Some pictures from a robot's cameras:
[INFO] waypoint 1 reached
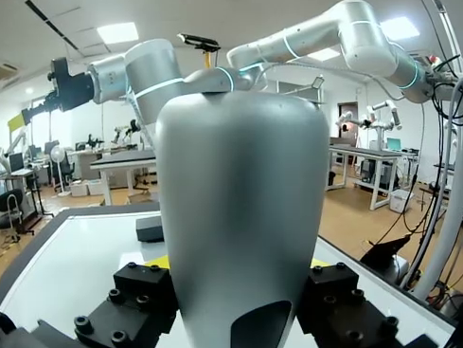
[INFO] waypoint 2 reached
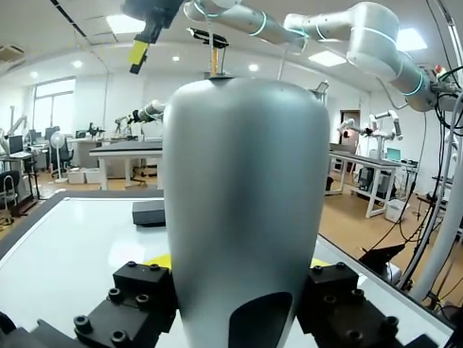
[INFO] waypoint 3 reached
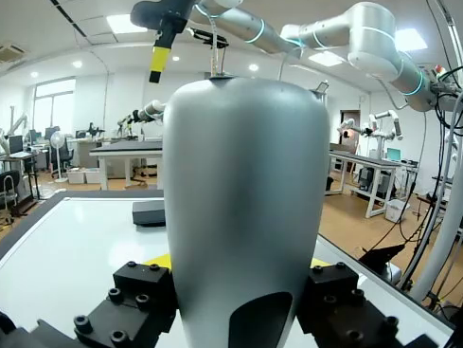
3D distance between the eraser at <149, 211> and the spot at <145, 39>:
148.9 inches
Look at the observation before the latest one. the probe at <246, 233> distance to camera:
2.3 inches
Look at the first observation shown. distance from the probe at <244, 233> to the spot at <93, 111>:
217.8 inches
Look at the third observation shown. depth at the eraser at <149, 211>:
13.2 inches
